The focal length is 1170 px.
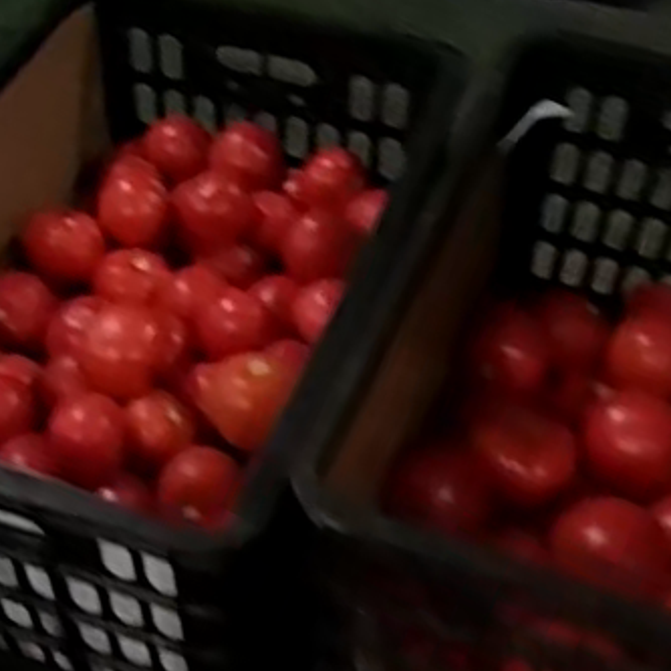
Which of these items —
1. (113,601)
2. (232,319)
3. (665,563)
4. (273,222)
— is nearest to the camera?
(113,601)

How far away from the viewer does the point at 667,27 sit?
6.510 feet

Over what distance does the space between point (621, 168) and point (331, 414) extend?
42.9 centimetres

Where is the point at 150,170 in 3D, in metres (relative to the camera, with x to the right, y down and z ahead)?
(-0.150, -0.133, 0.959)

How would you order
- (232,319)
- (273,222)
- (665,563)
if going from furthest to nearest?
1. (273,222)
2. (232,319)
3. (665,563)

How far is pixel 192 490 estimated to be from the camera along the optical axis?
742 millimetres

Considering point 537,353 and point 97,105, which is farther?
point 97,105

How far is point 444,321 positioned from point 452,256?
0.07 meters

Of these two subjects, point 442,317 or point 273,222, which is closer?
point 442,317

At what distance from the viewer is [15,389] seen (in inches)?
30.89

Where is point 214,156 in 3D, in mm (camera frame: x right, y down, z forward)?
(-100, -147, 979)

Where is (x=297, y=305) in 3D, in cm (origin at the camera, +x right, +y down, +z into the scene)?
(-2.7, -2.1, 83.7)

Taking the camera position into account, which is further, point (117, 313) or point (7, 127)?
point (7, 127)

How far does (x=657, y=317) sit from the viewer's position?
0.90 m

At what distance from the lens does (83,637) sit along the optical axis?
2.330ft

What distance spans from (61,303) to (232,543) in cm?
35.5

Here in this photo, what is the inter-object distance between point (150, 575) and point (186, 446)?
138 mm

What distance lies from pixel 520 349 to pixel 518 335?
0.47 inches

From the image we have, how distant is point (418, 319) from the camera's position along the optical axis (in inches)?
29.05

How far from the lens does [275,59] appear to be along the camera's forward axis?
3.113 ft

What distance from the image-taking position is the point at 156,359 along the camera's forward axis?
775 mm

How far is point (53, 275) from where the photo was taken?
0.87 m

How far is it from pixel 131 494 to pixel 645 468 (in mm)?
367
